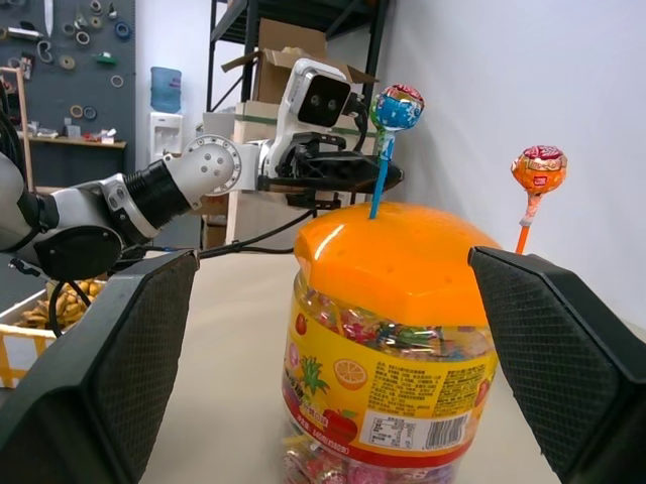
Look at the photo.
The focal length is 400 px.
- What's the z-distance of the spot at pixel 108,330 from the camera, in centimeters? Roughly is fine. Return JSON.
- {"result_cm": 6}
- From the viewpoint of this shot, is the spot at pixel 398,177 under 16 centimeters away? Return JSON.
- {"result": false}
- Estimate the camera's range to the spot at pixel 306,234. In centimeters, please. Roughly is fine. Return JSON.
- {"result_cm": 28}
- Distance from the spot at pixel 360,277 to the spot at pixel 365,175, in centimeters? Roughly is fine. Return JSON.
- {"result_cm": 10}
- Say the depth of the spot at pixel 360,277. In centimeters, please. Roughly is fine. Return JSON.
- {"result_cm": 24}
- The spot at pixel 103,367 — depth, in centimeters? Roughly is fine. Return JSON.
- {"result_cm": 6}
